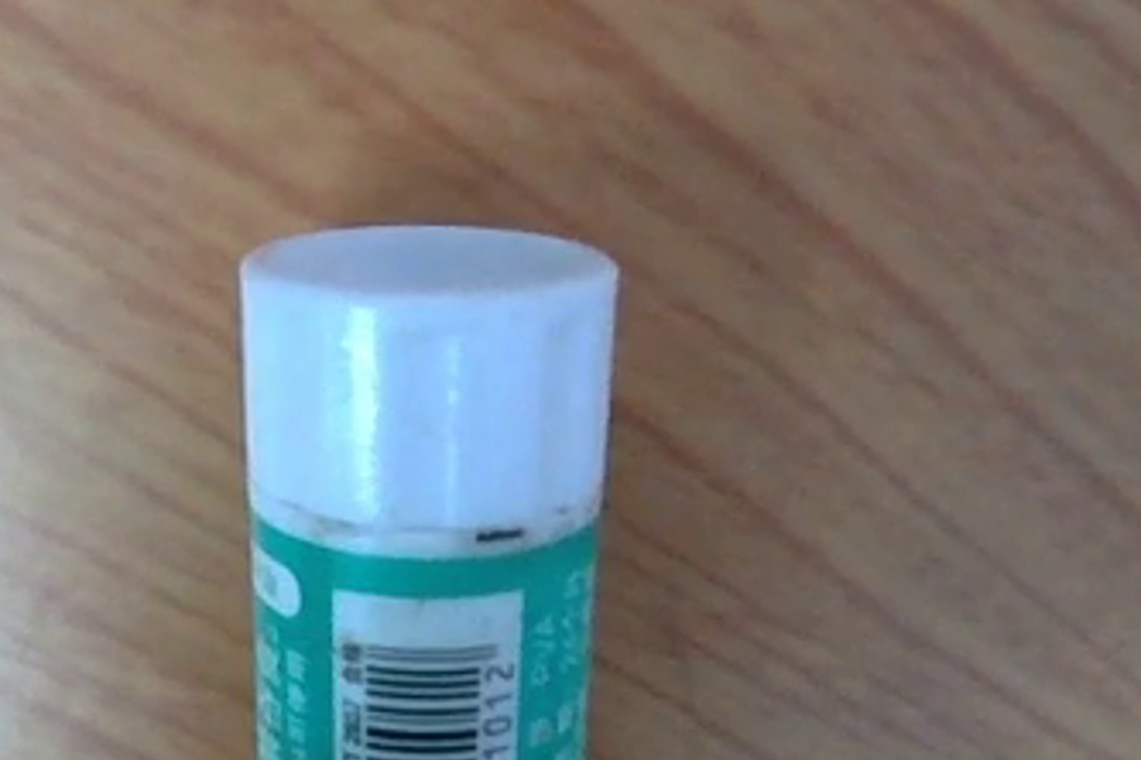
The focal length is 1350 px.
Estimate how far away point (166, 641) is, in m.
0.090
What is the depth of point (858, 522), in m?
0.087
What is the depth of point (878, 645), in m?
0.090
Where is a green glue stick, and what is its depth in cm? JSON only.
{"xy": [430, 368], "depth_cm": 6.4}
